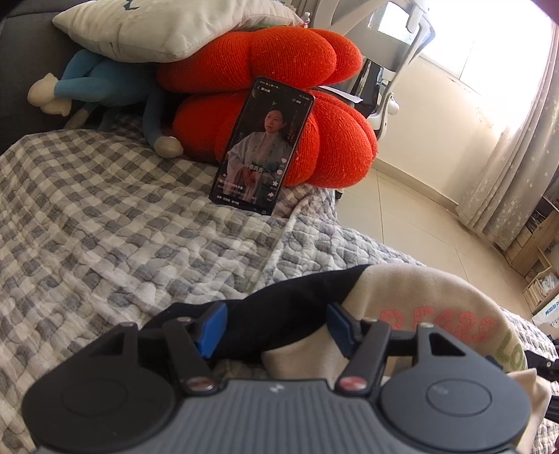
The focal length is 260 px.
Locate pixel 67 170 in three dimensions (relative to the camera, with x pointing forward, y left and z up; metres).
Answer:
(0.243, 0.265, 0.095)

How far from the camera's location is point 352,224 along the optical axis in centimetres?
116.3

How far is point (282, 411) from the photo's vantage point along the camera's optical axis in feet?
0.162

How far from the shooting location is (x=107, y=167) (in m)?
0.279

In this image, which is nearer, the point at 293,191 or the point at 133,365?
the point at 133,365

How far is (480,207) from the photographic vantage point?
62.66 inches

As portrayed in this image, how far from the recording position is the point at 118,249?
0.201m

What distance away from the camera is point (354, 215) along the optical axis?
123.9cm

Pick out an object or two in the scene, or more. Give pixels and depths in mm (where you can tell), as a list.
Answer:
- red cushion (280,63): 277 mm
- phone (260,147): 278 mm
- cream sweatshirt (419,297)

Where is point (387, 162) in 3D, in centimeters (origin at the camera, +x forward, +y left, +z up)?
(193.3, -92.0, 68.4)

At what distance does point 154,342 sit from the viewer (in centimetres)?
8.2

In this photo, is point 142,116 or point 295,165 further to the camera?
point 142,116

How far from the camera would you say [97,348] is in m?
0.069

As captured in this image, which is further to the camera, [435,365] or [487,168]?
[487,168]

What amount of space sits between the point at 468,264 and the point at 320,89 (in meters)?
1.423

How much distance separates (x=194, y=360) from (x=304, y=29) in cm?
41.7

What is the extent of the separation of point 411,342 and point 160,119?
1.514 feet

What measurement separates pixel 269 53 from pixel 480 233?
222.0 cm
